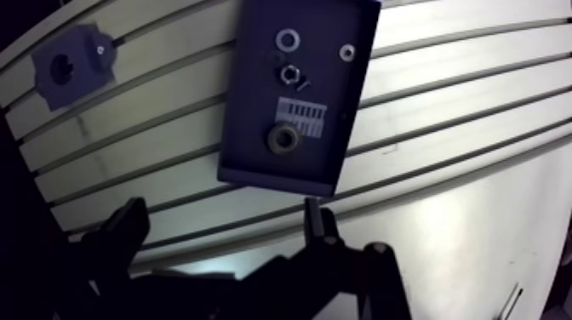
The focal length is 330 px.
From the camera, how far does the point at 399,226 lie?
392 mm

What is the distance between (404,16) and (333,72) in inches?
4.02

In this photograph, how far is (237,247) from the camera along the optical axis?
39.9cm

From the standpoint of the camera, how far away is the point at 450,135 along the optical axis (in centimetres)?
35.4

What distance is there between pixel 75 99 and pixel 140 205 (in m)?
0.224

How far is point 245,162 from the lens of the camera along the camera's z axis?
355 millimetres

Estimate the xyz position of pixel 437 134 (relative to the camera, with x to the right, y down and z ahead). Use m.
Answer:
(0.182, -0.041, 0.353)

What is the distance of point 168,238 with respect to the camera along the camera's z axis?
16.05 inches

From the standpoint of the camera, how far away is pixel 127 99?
12.85 inches

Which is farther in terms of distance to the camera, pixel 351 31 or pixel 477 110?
pixel 477 110

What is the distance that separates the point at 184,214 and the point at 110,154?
11.7 cm

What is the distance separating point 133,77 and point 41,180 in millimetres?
212

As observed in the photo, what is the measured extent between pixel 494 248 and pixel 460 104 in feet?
0.790

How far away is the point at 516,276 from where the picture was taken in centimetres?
44.3

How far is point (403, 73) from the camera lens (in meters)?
0.325

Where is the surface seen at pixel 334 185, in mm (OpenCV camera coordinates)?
(56, 17, 345)

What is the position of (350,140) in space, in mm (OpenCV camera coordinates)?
(74, -32, 354)

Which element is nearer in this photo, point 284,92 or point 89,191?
point 284,92

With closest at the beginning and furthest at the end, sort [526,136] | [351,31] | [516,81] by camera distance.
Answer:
1. [351,31]
2. [516,81]
3. [526,136]

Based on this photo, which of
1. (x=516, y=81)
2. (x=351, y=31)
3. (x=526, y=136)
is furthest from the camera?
(x=526, y=136)

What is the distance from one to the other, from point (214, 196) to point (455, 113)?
30.3cm

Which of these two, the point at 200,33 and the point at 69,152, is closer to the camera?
the point at 200,33

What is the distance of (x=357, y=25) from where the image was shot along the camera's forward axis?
29.9 centimetres
